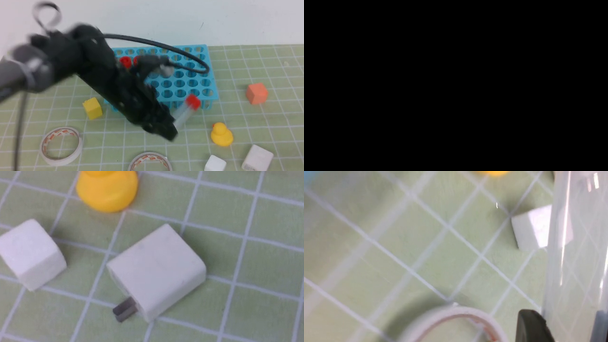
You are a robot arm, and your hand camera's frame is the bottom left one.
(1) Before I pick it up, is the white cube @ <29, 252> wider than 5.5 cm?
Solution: nope
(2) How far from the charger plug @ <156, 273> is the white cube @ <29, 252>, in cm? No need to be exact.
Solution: about 9 cm
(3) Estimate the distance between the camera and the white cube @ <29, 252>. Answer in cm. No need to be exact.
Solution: about 29 cm
